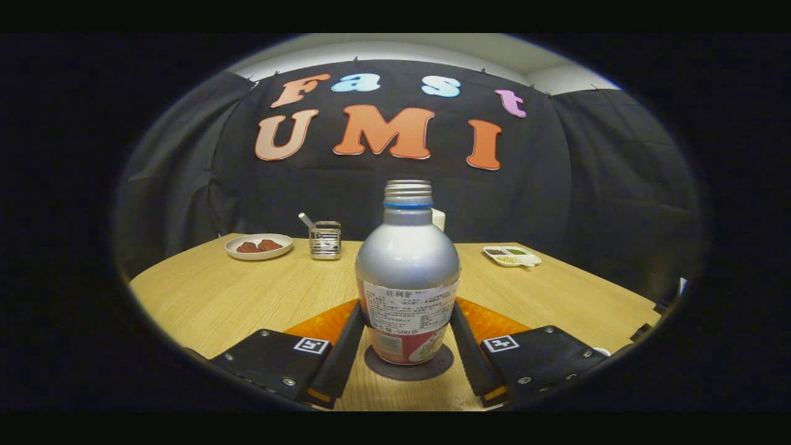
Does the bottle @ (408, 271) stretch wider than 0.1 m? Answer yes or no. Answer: No.
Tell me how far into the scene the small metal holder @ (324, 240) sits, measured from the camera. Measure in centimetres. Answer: 48.1 cm.
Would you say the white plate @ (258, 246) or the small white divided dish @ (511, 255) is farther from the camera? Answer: The small white divided dish.
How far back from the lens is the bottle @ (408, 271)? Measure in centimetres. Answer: 9.7 cm.
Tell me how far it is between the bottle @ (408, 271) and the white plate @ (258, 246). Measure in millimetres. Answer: 568 mm.
